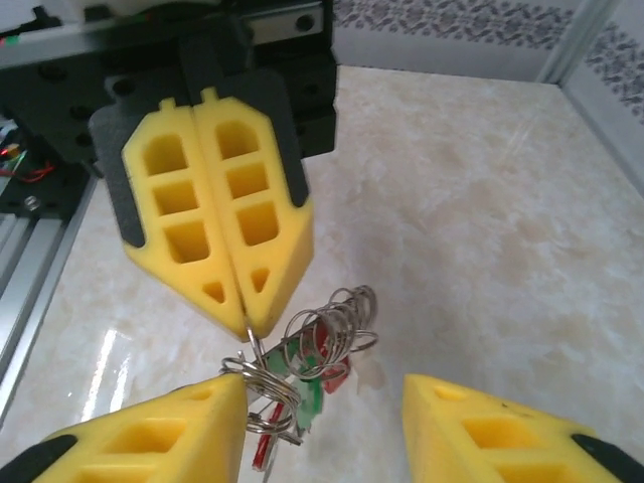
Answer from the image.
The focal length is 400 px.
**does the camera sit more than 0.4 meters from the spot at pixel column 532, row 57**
yes

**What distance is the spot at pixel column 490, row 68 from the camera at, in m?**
0.749 meters

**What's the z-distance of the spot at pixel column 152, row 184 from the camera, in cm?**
10.1 centimeters

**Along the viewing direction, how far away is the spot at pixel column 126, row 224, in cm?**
10.0 centimeters

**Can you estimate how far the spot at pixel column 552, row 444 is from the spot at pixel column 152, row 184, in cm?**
10.0 centimeters

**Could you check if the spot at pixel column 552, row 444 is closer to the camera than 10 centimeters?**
yes

